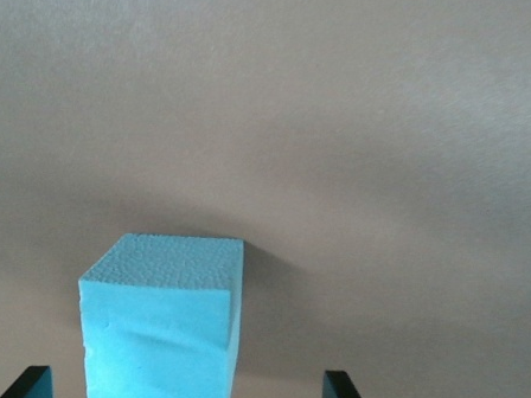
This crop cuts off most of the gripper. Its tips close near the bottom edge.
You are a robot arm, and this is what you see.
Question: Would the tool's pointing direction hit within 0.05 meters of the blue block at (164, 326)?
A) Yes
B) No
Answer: A)

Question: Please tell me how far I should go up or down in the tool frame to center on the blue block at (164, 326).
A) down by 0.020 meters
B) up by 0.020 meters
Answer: B)

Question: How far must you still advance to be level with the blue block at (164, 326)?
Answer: 0.013 meters

